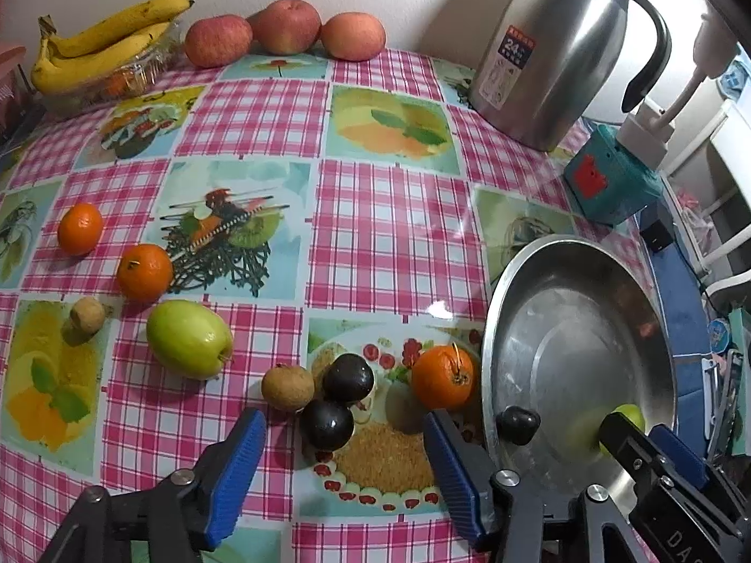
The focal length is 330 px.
Next: the green apple or the worktop, which is closer to the camera? Reply in plain English.
Answer:
the green apple
Estimate the distance between the camera and the small brown fruit. Reply in plain English.
Answer:
Approximately 15.7 centimetres.
Quick check: width of the small brown fruit? Reply in plain English.
Answer:
I'd estimate 2.7 centimetres.
How far away does the orange sit from the point where this was shot? Reply in plain English.
Answer:
Estimated at 16.0 centimetres.
